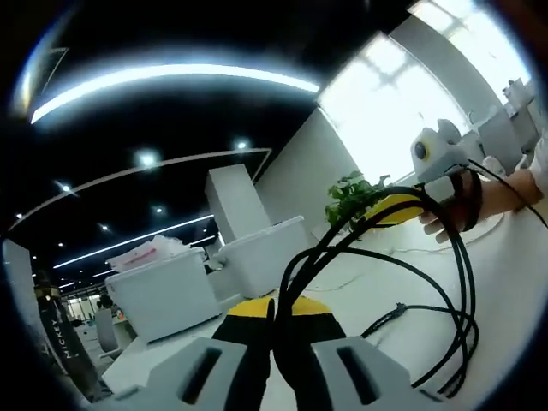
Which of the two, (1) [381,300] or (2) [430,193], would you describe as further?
(1) [381,300]

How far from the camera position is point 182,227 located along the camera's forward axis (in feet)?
15.710

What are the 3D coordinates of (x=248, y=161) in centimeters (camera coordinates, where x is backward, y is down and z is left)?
(-384.5, -104.3, 68.9)

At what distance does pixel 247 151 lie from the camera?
316.2 cm

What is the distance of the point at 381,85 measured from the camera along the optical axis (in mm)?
1749

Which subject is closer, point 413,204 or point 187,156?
point 413,204

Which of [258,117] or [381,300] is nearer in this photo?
[381,300]

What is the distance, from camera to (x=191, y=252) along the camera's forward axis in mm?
589

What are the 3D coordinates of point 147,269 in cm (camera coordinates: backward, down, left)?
(-47.7, 21.0, 46.0)

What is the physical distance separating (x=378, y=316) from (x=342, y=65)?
312.0 cm

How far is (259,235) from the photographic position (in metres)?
0.706

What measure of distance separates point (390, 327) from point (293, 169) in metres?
3.567

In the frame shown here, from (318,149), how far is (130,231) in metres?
5.008

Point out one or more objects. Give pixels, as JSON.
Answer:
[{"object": "white desk", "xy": [522, 282]}, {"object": "black cable", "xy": [399, 262]}]

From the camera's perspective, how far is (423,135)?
0.533ft

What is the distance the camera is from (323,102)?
8.564 ft

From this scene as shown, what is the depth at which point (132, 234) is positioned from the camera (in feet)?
12.154

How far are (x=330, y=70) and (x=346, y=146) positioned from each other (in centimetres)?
133.6
